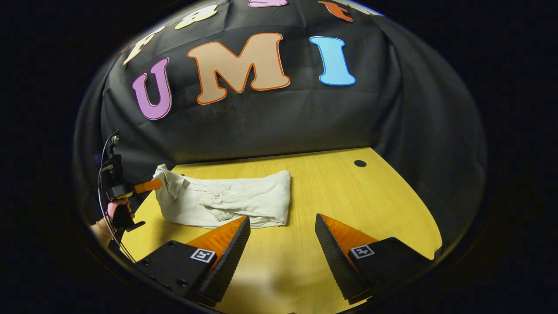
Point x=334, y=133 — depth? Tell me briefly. Approximately 54.2 cm.
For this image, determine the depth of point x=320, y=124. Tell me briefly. Around 51.5 cm.
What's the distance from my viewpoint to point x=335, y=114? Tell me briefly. It's roughly 49.2 cm from the lens.
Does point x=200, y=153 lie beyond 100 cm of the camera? nope
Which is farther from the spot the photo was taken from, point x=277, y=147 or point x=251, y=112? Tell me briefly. Looks like point x=277, y=147.
